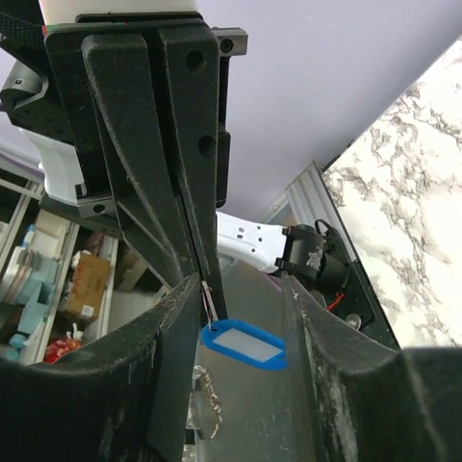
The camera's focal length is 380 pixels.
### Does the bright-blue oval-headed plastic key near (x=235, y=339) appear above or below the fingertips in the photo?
below

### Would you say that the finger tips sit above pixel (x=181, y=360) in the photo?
yes

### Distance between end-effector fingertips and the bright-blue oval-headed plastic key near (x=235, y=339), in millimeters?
24

